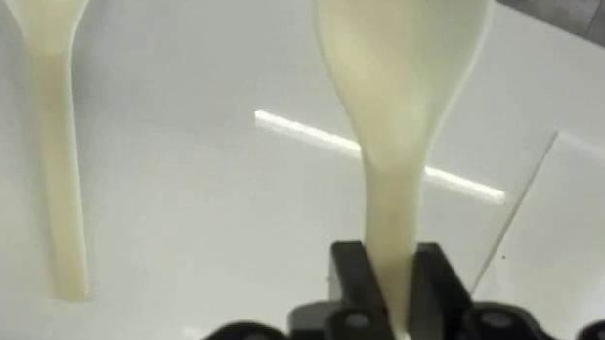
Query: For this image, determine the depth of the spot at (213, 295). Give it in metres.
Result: 0.276m.
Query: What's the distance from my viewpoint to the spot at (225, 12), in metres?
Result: 0.246m.
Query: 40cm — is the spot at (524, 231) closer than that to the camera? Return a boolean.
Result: True
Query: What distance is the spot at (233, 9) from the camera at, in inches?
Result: 9.7in.
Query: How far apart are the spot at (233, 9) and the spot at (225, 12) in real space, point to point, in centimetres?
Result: 0.3cm.
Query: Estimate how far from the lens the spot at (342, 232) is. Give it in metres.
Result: 0.282m.
